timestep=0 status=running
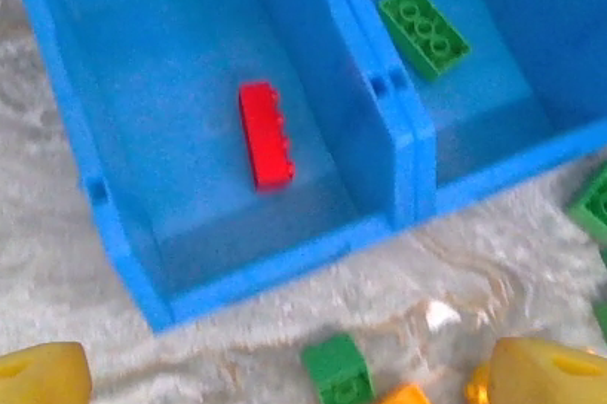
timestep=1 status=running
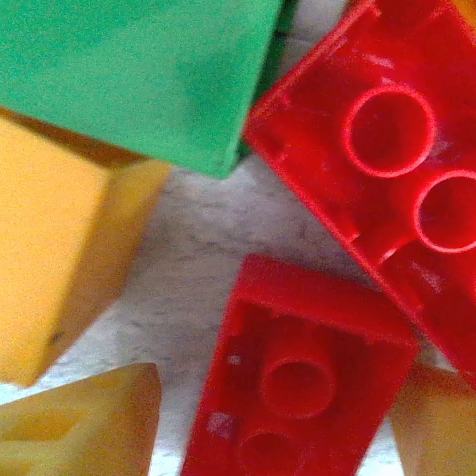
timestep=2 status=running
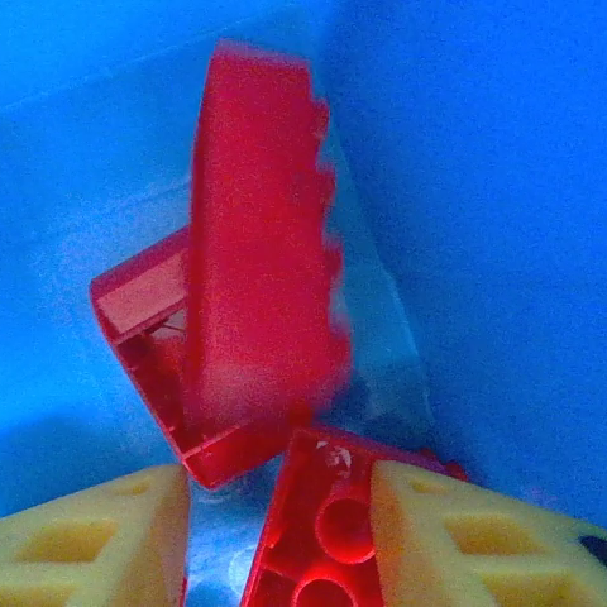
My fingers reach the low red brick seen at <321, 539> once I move 0.008 m right, 0.005 m down and 0.006 m back.
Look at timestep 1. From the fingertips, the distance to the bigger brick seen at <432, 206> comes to 0.054 m.
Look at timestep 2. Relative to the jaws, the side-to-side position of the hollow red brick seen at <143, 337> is 0.031 m left.
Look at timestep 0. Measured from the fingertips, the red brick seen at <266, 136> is 0.267 m away.
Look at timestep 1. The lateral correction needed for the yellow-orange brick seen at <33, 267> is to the left.
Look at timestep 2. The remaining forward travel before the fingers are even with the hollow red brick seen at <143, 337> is 0.032 m.
